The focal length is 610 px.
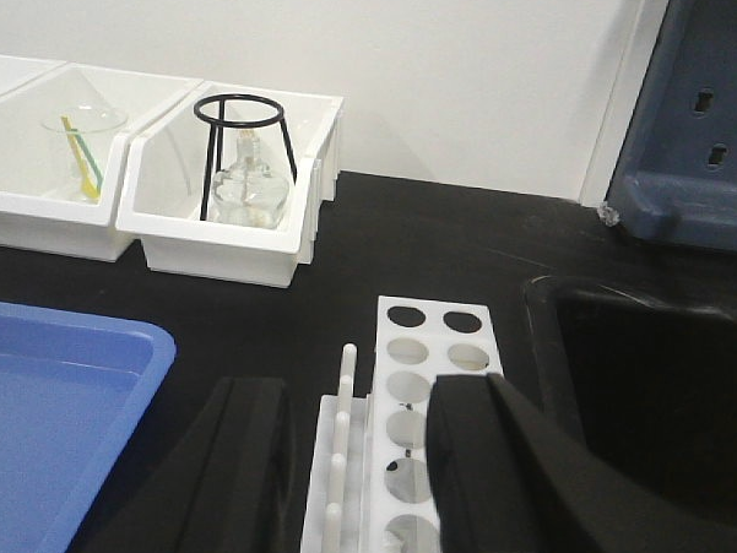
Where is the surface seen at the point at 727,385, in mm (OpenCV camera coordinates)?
(286, 87, 495)

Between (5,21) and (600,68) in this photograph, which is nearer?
(600,68)

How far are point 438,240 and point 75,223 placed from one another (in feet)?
1.121

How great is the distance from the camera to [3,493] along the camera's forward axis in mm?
349

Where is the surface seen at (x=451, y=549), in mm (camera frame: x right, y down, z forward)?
(12, 38, 87)

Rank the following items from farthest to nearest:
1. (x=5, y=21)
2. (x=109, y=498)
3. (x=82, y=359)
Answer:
1. (x=5, y=21)
2. (x=82, y=359)
3. (x=109, y=498)

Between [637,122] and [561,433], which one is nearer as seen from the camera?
[561,433]

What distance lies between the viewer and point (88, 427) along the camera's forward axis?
393 millimetres

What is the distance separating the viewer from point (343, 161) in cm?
75.5

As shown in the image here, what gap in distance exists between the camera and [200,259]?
527mm

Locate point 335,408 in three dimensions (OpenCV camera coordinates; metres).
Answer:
(-0.023, 0.091, 0.418)

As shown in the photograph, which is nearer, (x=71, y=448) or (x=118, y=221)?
(x=71, y=448)

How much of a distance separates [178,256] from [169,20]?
32.8 centimetres

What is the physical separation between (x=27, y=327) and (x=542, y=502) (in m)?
0.438

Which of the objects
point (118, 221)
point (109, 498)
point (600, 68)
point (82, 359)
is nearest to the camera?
point (109, 498)

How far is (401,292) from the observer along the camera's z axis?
550mm

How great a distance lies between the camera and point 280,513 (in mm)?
99

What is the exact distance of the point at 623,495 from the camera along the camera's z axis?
0.259 feet

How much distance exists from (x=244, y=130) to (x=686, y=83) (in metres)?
0.450

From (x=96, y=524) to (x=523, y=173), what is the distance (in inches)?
22.76

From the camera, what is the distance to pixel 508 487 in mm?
89

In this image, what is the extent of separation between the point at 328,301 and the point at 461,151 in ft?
0.988

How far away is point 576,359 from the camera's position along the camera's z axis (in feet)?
1.638
